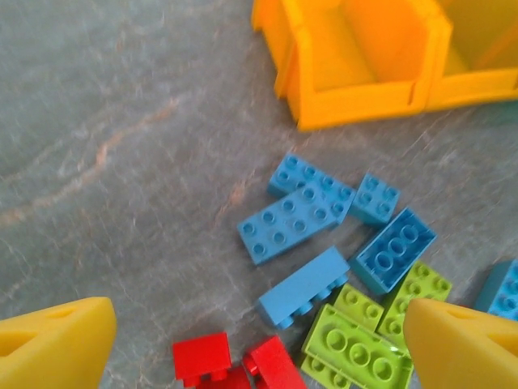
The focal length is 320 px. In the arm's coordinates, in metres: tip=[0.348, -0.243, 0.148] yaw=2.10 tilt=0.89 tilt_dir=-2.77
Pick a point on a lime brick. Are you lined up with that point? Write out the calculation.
Lime brick: pixel (351, 303)
Going straight down, the gripper lands at: (225, 328)
Offset right in the picture: about 0.083 m
Offset up in the picture: about 0.014 m
Picture right, in the arm's axes = (cos(yaw), sin(yaw)) = (cos(2.10), sin(2.10)) = (-0.505, 0.863)
Picture up, in the arm's axes = (-sin(yaw), cos(yaw)) = (-0.863, -0.505)
Move = offset right * picture right + offset up * picture up = 0.083 * (-0.505, 0.863) + 0.014 * (-0.863, -0.505) = (-0.054, 0.065) m
Target = tip + move = (0.348, -0.243) + (-0.054, 0.065) = (0.294, -0.178) m
Length of the move = sqrt((-0.054)^2 + 0.065^2) = 0.085 m
Lined up (within 0.02 m)? 0.085 >= 0.02, so no
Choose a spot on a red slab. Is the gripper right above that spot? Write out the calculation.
Red slab: pixel (198, 356)
Going straight down, the gripper lands at: (225, 328)
Offset right in the picture: about -0.017 m
Offset up in the picture: about -0.017 m
Picture right, in the arm's axes = (cos(yaw), sin(yaw)) = (cos(2.10), sin(2.10)) = (-0.505, 0.863)
Picture up, in the arm's axes = (-sin(yaw), cos(yaw)) = (-0.863, -0.505)
Move = offset right * picture right + offset up * picture up = -0.017 * (-0.505, 0.863) + (-0.017) * (-0.863, -0.505) = (0.023, -0.006) m
Target = tip + move = (0.348, -0.243) + (0.023, -0.006) = (0.371, -0.249) m
Length of the move = sqrt(0.023^2 + (-0.006)^2) = 0.024 m
Lined up (within 0.02 m)? 0.024 >= 0.02, so no
